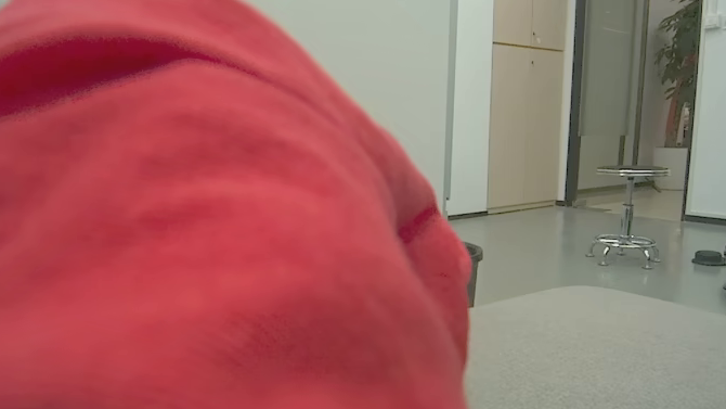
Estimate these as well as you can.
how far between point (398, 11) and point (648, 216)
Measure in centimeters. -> approx. 306.1 centimeters
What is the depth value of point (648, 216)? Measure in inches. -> approx. 144.6 inches
